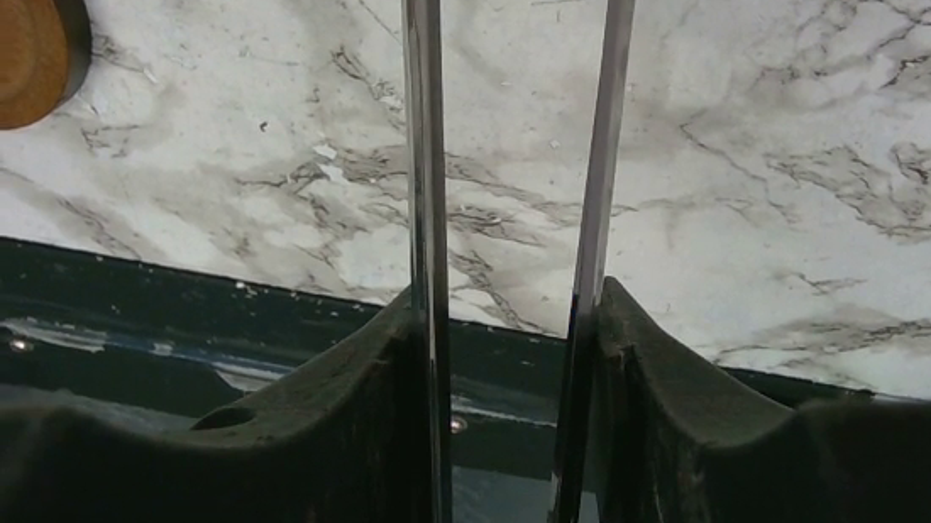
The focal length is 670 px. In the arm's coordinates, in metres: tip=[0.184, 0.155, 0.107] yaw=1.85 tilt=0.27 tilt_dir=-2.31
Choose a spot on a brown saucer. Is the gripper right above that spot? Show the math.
Brown saucer: at (43, 11)
Where the gripper would land: (560, 90)
Gap right in the image ≈ -0.169 m
Gap up in the image ≈ 0.024 m
Image right, in the arm's axes = (cos(yaw), sin(yaw)) = (cos(1.85), sin(1.85)) = (-0.276, 0.961)
Image up, in the arm's axes = (-sin(yaw), cos(yaw)) = (-0.961, -0.276)
Move = gap right × image right + gap up × image up = -0.169 × (-0.276, 0.961) + 0.024 × (-0.961, -0.276) = (0.024, -0.169) m
New position = tip + move = (0.184, 0.155) + (0.024, -0.169) = (0.208, -0.014) m
Distance to move = √(0.024² + (-0.169)²) = 0.171 m
Lined up (within 0.02 m)? 0.171 ≥ 0.02, so no
